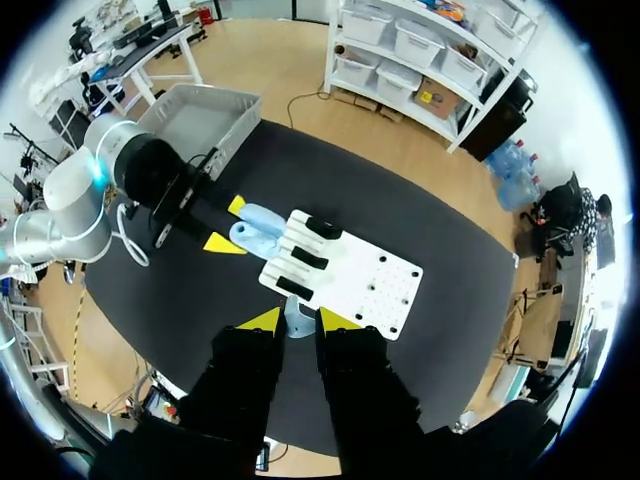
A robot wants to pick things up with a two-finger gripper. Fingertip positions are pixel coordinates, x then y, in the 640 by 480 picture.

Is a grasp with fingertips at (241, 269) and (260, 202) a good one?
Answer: Yes

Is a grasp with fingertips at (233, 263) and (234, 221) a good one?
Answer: Yes

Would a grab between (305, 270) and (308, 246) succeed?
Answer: No

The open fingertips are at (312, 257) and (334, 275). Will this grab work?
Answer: No

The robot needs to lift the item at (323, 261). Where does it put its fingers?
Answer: [[311, 244], [319, 279]]

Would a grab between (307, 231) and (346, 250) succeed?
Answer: No

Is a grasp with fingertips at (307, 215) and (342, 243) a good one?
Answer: Yes

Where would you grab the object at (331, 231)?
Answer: [[316, 242], [327, 221]]

